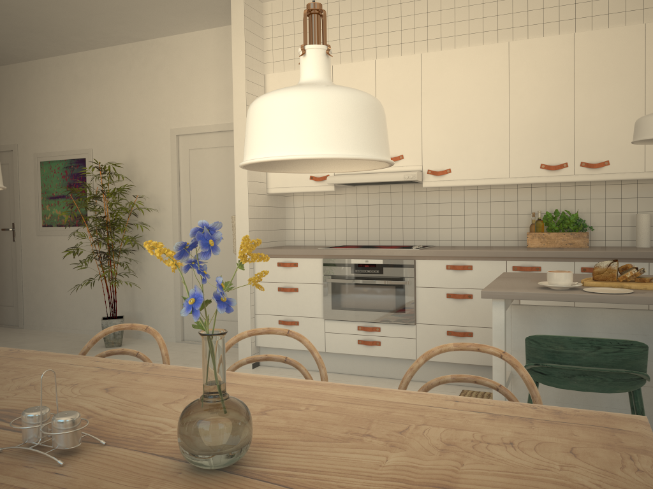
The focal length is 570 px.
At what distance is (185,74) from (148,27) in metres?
0.50

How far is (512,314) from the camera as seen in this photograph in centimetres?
250

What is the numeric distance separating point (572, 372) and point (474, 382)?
0.67m

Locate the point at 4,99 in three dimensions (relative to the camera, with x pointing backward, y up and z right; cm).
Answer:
(-622, 156, -355)

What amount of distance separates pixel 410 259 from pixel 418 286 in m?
0.20

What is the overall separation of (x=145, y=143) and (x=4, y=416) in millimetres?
4660

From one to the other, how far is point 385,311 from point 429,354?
254 centimetres

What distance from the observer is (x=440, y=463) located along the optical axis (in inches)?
34.9

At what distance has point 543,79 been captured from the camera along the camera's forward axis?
3722 mm

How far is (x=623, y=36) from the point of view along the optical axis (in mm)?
3527

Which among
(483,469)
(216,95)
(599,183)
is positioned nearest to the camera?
(483,469)

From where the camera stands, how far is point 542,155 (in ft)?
12.3

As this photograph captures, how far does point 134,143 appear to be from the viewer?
5.52m

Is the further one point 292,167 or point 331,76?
point 331,76

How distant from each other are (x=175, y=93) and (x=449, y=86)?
105 inches

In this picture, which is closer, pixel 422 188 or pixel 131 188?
pixel 422 188

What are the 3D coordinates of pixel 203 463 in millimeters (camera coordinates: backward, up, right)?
(-852, -336, -185)

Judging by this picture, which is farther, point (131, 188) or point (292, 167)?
point (131, 188)

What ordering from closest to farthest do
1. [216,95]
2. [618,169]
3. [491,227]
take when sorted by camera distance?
[618,169] < [491,227] < [216,95]

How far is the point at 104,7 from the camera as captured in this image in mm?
4580

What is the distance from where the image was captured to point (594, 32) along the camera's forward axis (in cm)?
359

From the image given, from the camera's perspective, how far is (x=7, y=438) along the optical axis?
102cm

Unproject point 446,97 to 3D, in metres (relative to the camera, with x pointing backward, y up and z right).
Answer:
(-3.98, 1.00, 0.84)
